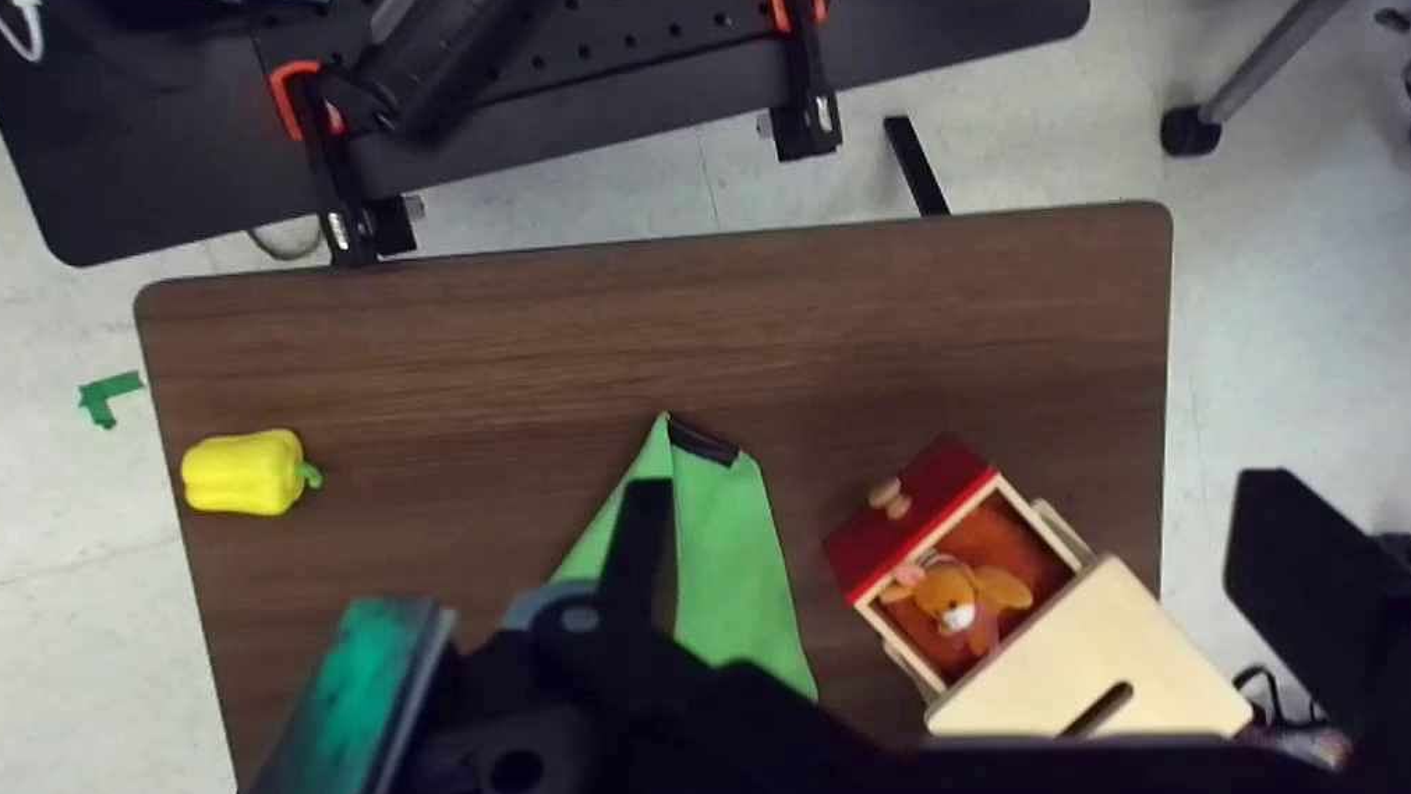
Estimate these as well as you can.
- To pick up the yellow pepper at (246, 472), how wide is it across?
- Probably around 1.9 inches.
